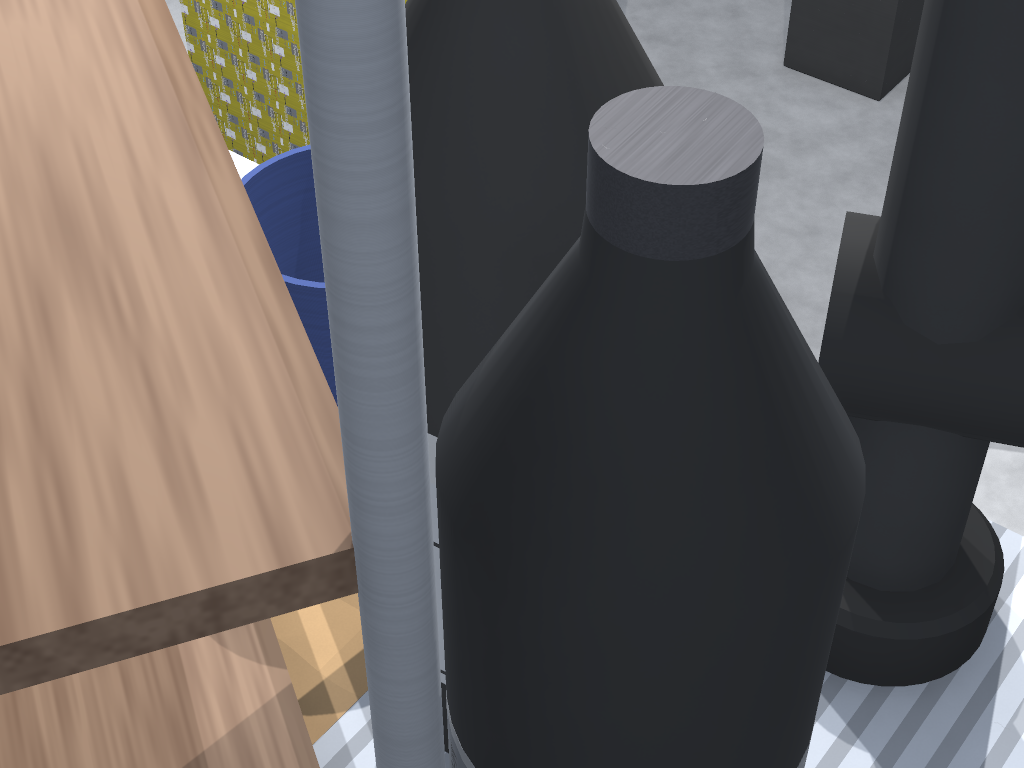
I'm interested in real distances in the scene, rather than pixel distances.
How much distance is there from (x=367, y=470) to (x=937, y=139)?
231 mm

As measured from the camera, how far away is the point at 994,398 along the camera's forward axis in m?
0.471

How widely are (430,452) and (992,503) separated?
152.6 centimetres

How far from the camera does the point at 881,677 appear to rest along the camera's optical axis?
555mm

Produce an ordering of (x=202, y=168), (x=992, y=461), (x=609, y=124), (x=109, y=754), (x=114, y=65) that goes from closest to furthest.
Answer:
(x=609, y=124)
(x=202, y=168)
(x=114, y=65)
(x=109, y=754)
(x=992, y=461)

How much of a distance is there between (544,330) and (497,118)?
0.319ft

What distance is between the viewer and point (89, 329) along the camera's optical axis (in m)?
0.309

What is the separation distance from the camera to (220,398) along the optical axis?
29.5 cm

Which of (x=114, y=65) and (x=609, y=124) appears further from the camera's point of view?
(x=114, y=65)

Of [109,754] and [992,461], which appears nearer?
[109,754]

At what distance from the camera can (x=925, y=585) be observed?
55.1cm

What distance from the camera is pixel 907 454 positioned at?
50.5cm

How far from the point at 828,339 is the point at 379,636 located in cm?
23.8

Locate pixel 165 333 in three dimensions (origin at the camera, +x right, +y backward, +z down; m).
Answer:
(-0.068, -0.308, -0.010)

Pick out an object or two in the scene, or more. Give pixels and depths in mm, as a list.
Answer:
- bottle (647, 479): 284 mm

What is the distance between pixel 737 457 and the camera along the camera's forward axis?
0.936 feet

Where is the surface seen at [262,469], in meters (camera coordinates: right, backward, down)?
(-0.045, -0.281, 0.015)

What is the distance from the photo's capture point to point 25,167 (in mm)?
349
